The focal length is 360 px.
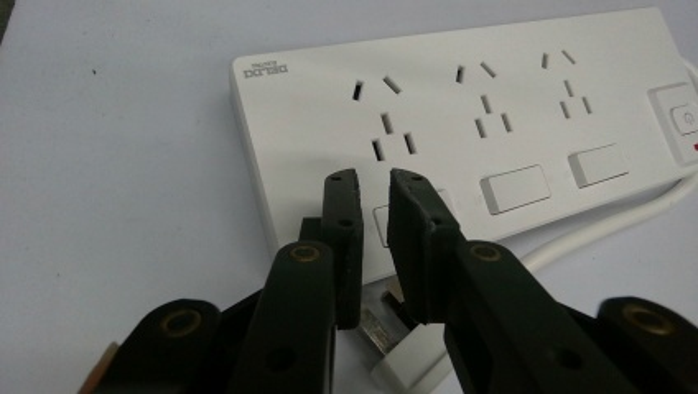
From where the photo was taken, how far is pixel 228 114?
14.0 centimetres

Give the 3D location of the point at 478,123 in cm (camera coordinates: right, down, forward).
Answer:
(5.0, -2.8, 13.8)

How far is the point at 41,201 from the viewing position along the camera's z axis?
0.392 feet

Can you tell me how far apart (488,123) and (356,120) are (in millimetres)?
53

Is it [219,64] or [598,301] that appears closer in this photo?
[219,64]

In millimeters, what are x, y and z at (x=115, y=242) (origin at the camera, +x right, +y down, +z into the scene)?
(-80, 16, 122)

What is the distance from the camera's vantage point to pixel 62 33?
0.132m

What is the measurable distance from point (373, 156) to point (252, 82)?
4.8cm

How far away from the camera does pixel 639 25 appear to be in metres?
0.170

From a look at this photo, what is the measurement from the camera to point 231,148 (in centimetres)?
13.8

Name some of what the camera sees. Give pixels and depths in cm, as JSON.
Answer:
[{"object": "plug", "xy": [404, 360], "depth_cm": 10.6}]

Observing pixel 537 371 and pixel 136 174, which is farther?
pixel 136 174

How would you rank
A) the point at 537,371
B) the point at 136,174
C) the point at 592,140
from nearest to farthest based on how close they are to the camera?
1. the point at 537,371
2. the point at 136,174
3. the point at 592,140

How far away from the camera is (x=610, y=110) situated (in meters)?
0.155

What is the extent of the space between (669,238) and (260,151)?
20.6 cm

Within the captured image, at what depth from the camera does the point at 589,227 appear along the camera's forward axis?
150 mm

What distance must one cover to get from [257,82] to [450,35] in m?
0.080

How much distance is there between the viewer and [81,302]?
11.7 cm
